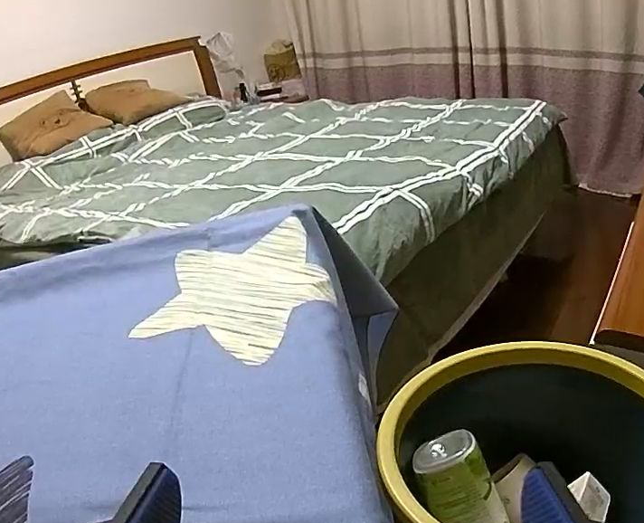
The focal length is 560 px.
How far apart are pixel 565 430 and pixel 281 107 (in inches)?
97.81

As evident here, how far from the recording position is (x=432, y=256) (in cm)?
124.7

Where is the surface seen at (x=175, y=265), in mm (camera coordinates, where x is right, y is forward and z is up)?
(-153, 571, -2)

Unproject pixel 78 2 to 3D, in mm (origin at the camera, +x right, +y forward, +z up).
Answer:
(-1320, 2585, 1441)

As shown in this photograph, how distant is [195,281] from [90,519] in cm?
29.2

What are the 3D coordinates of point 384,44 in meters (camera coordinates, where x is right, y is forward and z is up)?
(0.373, 3.259, 1.354)

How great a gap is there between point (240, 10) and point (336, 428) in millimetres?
3691

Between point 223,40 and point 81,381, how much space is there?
11.019ft

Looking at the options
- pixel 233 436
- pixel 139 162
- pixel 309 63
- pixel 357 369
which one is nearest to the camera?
pixel 233 436

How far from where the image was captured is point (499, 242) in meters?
1.588

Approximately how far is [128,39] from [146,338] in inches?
116.21

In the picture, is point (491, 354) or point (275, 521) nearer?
point (275, 521)

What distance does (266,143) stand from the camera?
1.977 m

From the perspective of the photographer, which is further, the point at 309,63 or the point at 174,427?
the point at 309,63

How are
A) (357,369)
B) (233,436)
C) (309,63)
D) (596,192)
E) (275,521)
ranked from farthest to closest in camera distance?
(309,63) > (596,192) > (357,369) > (233,436) > (275,521)

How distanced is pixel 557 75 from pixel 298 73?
1.760 meters

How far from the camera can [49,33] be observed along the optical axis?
98.12 inches

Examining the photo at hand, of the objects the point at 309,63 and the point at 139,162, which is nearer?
the point at 139,162

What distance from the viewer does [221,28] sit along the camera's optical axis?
3390 millimetres

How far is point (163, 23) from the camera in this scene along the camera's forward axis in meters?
3.040

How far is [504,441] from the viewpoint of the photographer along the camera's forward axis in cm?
45.4

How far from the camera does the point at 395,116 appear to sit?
213.7 centimetres

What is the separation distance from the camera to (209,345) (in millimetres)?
426
